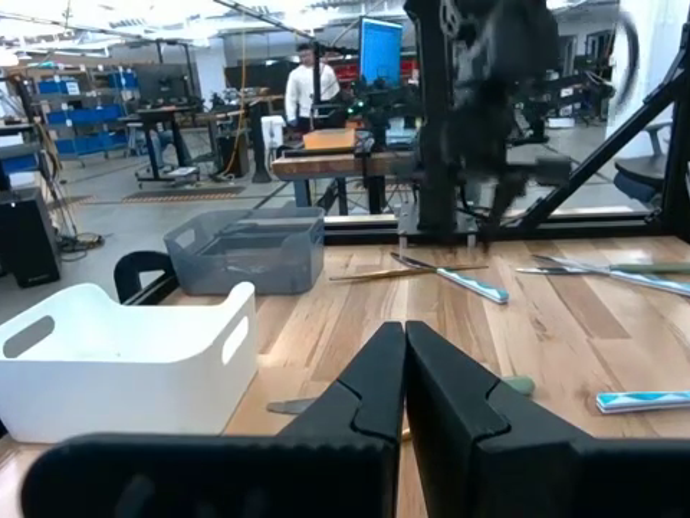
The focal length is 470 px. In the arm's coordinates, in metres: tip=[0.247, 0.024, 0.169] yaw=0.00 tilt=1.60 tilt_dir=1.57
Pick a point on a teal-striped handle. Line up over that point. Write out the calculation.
Teal-striped handle: pixel (613, 402)
Where the gripper would land: below the picture
Gap right in the picture: about 0.159 m
Gap up in the picture: about 0.194 m
Picture right, in the arm's axes = (cos(yaw), sin(yaw)) = (cos(0.00), sin(0.00)) = (1.000, 0.000)
Picture up, in the arm's axes = (-sin(yaw), cos(yaw)) = (0.000, 1.000)
Move = gap right * picture right + gap up * picture up = 0.159 * (1.000, 0.000) + 0.194 * (0.000, 1.000) = (0.159, 0.194) m
New position = tip + move = (0.247, 0.024) + (0.159, 0.194) = (0.406, 0.218) m
Distance to move = sqrt(0.159^2 + 0.194^2) = 0.251 m
Lined up before the move (within 0.02 m)? 0.251 >= 0.02, so no
